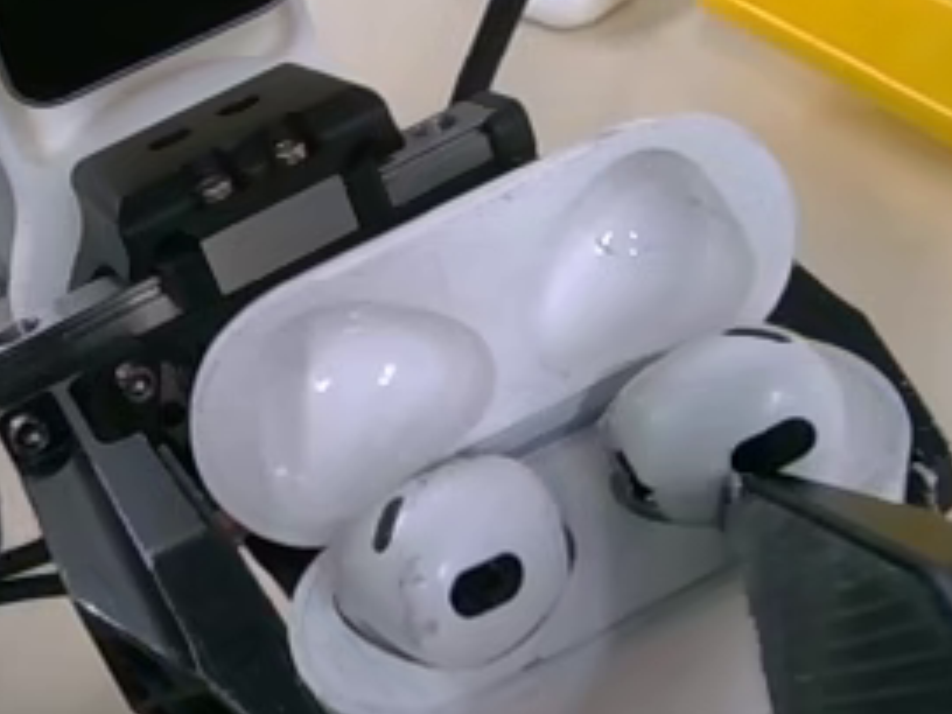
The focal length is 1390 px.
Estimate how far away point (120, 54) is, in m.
0.17
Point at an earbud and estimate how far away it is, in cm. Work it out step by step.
Position in the image: (453, 568)
Edges: (370, 639), (550, 495)
Size in the image = √((550 - 370)² + (639 - 495)²) = 231 px
Physical size ≈ 1.8 cm
Distance = focal length × physical size / size in the image = 1390 × 1.8 / 231 = 10.8 cm
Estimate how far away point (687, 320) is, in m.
0.11
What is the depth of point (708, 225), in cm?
11.3
